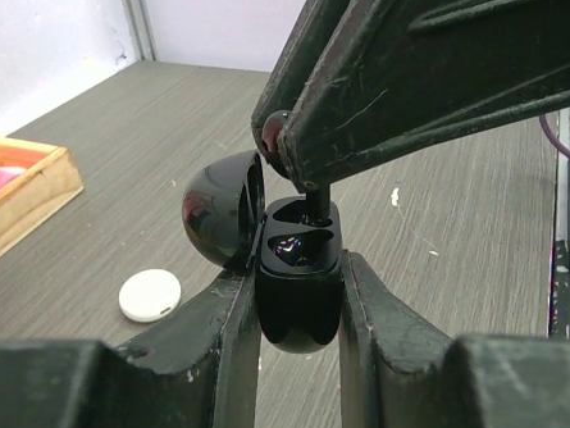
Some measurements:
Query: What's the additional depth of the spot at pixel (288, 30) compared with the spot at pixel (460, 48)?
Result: 722 mm.
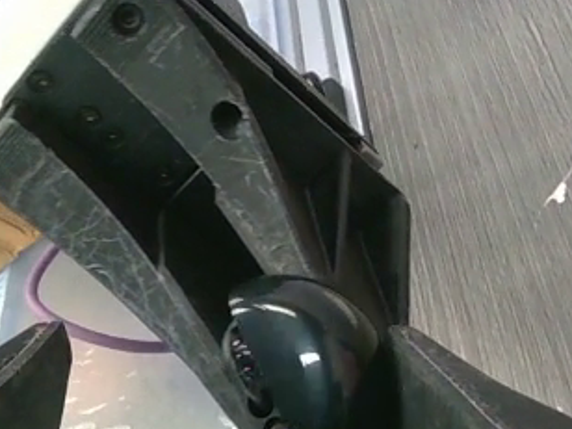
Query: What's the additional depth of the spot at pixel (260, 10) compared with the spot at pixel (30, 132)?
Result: 495 mm.
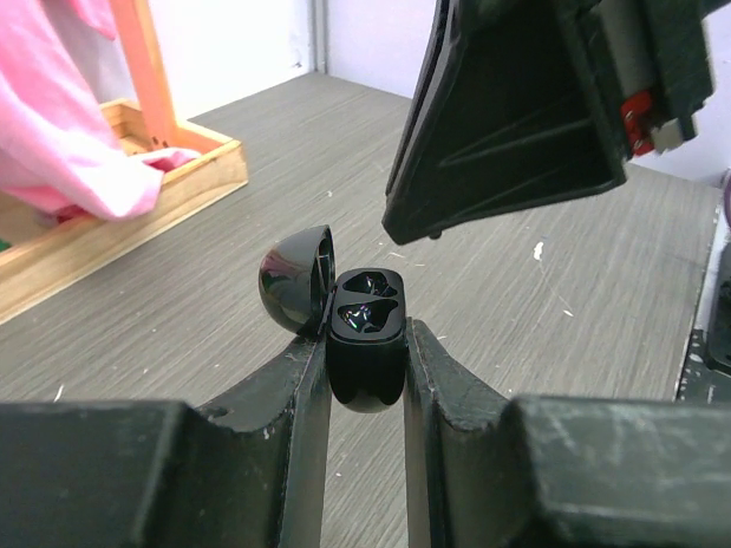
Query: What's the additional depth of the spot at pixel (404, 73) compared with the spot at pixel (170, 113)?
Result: 289 mm.
